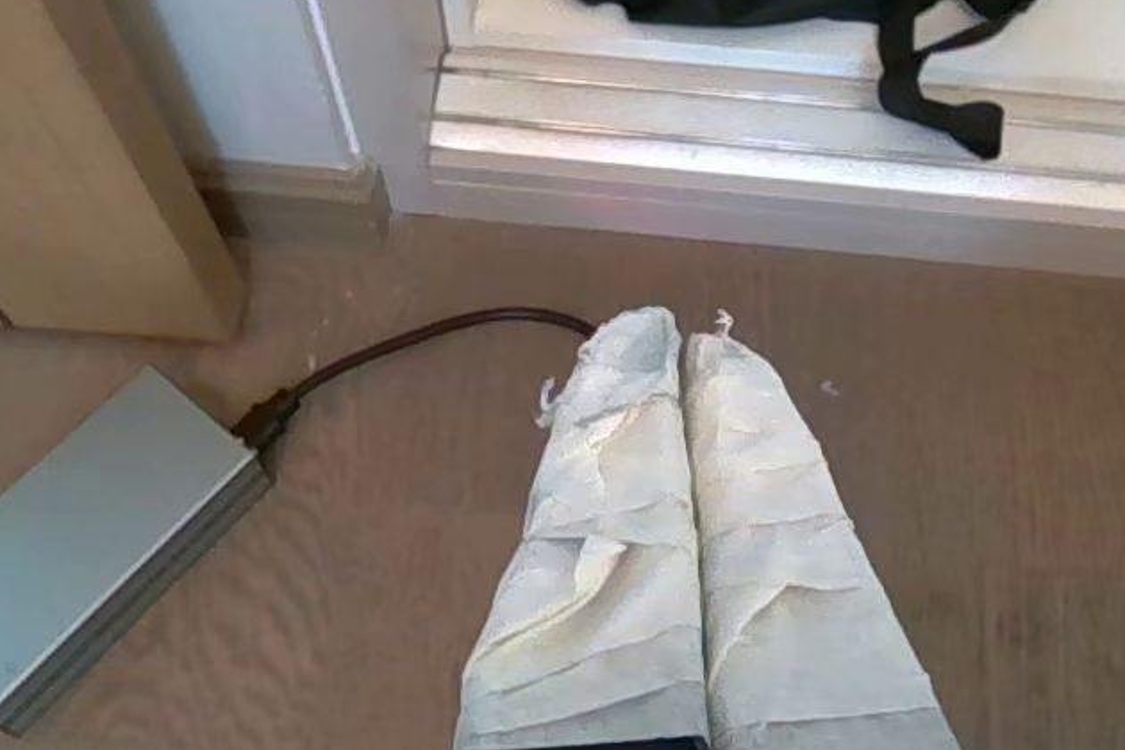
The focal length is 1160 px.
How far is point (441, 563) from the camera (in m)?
0.757
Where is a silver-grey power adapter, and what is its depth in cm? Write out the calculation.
Location: (45, 579)
Edge pixels: (19, 480), (141, 614)
Size in pixels = √((141 - 19)² + (614 - 480)²) = 181 px
Actual size ≈ 11.4 cm
Depth = focal length × actual size / size in pixels = 1160 × 11.4 / 181 = 73.1 cm
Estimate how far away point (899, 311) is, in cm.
83.5
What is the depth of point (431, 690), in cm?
72.1
